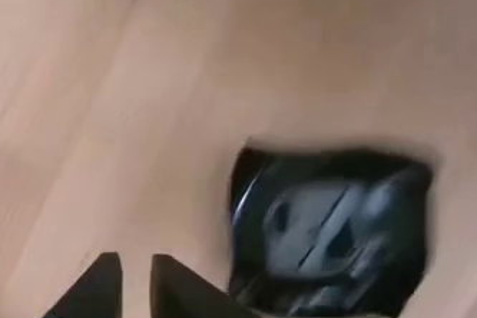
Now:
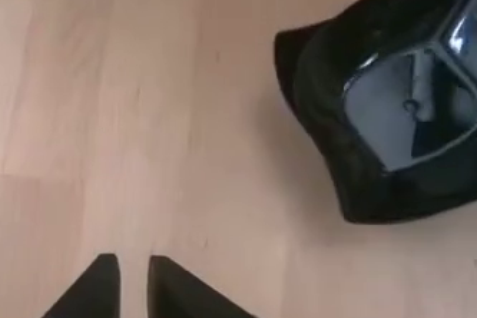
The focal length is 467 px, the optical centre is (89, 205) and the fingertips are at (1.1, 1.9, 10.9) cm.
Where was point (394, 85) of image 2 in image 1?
[313, 216]
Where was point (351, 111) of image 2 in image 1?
[273, 221]
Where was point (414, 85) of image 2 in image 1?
[323, 224]
